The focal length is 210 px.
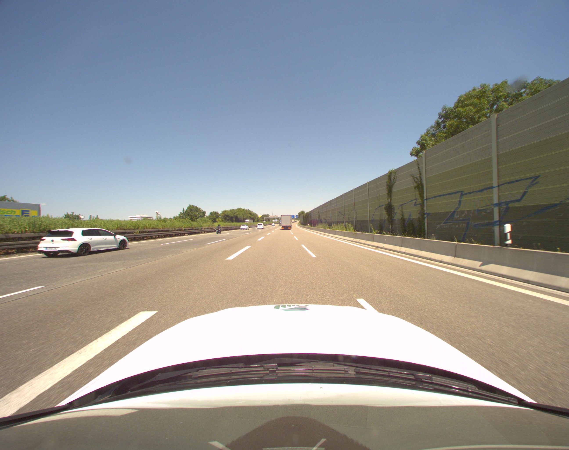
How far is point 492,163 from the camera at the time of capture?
837 centimetres

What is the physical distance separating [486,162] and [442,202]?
108 inches

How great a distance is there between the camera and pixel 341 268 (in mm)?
7334

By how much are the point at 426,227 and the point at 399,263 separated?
5.83 m

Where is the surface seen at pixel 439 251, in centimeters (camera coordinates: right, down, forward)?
(617, 111, 870)

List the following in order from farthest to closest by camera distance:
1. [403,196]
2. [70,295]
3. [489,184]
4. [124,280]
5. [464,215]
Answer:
1. [403,196]
2. [464,215]
3. [489,184]
4. [124,280]
5. [70,295]

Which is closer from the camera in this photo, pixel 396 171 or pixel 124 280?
pixel 124 280

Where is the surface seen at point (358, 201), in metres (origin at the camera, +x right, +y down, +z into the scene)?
(7.53, -2.40, 23.02)

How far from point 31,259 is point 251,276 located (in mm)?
9824

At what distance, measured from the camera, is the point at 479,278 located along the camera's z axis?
19.3 ft

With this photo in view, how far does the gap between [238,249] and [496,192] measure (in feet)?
41.7

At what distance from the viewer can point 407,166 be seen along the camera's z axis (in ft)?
45.8

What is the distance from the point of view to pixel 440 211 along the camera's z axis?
11.2 m

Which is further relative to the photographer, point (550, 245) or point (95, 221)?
point (95, 221)

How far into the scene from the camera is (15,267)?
8070 millimetres

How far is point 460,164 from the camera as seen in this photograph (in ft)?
32.3

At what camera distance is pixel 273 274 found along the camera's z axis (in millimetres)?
6504

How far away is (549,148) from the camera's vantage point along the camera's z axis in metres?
6.58

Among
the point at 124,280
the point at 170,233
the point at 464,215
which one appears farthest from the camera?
the point at 170,233

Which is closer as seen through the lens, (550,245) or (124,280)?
(124,280)

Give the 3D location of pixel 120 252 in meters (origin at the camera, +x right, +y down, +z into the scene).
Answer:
(-9.75, 1.66, 12.33)

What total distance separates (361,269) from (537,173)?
6.44m

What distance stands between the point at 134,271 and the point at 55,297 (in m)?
2.75
